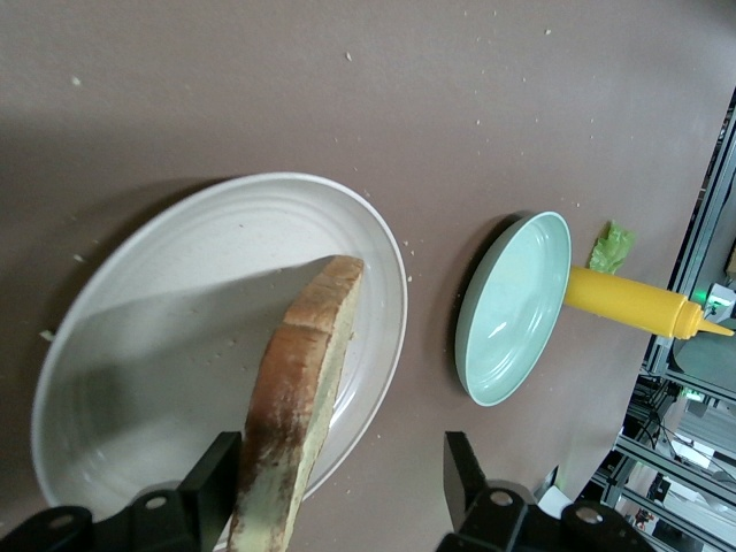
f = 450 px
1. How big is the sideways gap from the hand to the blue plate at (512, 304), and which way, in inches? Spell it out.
Right by six inches
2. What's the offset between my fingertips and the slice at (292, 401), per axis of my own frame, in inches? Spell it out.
Left by one inch / up by one inch / back by one inch
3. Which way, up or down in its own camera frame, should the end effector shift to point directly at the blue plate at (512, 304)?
Up
